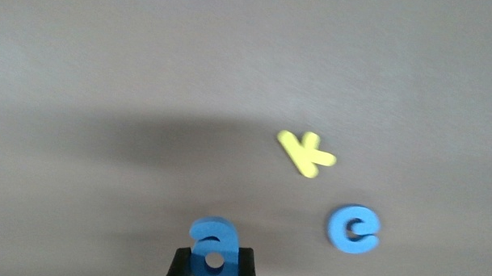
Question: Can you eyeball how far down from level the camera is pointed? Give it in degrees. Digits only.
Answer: 86

